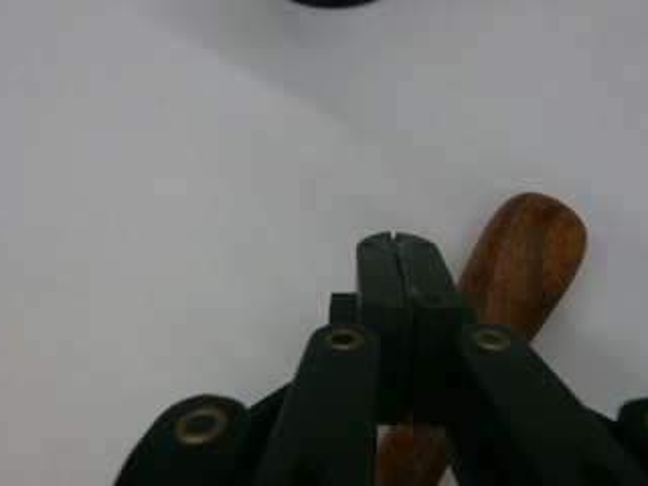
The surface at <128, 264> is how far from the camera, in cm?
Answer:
16.6 centimetres
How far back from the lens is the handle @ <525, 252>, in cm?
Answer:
12.6 centimetres
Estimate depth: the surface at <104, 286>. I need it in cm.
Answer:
16.5 centimetres
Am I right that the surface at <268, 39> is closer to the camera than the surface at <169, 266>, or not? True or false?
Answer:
False
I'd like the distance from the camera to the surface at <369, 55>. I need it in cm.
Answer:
18.4 centimetres
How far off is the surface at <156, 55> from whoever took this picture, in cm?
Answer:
19.9 centimetres
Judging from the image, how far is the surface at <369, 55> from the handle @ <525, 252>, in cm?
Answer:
10.7 centimetres
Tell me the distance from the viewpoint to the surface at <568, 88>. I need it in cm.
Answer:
16.6 centimetres
